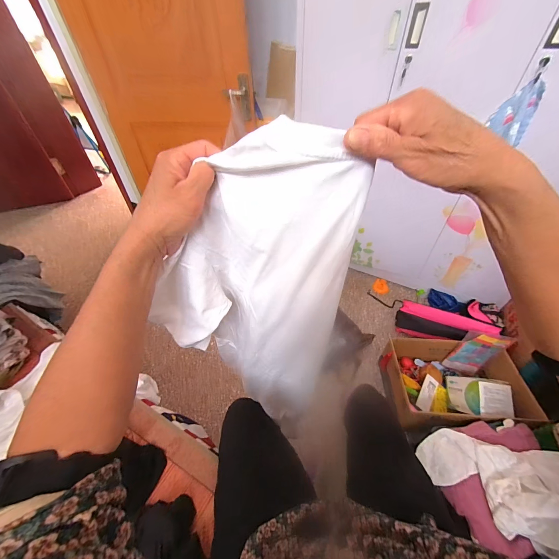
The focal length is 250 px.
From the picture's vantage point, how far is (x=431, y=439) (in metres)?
0.727

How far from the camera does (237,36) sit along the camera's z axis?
0.999m

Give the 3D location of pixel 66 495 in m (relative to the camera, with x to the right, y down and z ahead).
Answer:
(-0.141, 0.143, 0.168)

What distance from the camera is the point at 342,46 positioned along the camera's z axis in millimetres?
888

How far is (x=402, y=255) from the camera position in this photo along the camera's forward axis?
128.2 cm

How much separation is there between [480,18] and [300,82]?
0.570m

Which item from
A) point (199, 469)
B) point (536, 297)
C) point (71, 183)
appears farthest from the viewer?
point (71, 183)

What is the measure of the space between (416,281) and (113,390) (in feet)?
4.546

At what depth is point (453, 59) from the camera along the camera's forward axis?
769 mm

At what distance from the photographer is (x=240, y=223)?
280 millimetres

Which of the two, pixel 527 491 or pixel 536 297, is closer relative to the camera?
pixel 536 297

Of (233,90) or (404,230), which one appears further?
(404,230)

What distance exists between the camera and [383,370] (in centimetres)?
102.9

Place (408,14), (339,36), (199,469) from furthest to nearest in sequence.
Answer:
(339,36)
(408,14)
(199,469)

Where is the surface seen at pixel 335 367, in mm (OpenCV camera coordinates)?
(241, 374, 1085)

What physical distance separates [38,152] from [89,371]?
7.812ft

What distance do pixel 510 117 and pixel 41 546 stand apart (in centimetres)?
122.2

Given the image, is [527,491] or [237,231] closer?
[237,231]

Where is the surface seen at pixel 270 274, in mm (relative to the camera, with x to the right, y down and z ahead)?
(-12, -6, 317)

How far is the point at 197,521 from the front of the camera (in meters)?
0.463

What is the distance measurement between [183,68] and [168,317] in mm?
1241

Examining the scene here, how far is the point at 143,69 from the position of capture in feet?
3.527

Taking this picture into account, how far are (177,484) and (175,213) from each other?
0.549m
